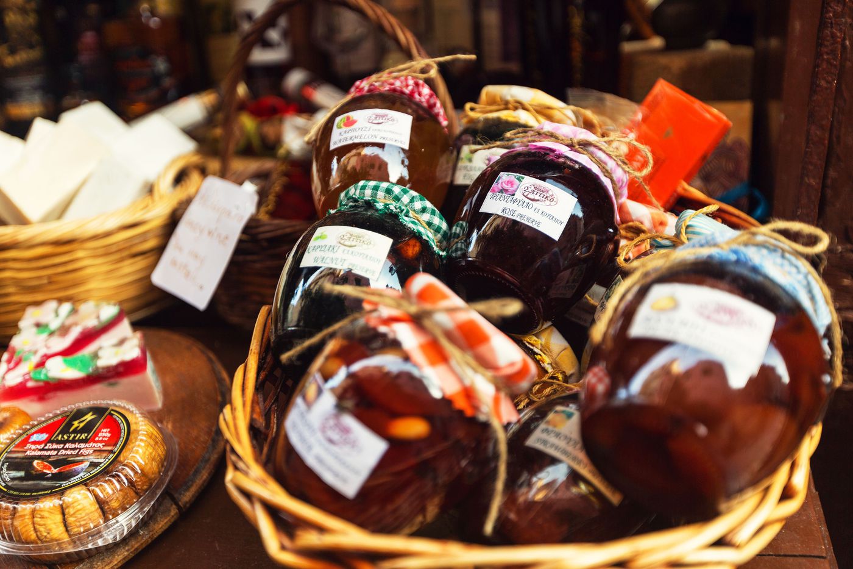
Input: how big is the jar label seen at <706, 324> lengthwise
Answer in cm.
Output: 5 cm.
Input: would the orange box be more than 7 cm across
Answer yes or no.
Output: No.
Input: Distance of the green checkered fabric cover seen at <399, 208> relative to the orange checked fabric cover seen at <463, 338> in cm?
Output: 11 cm.
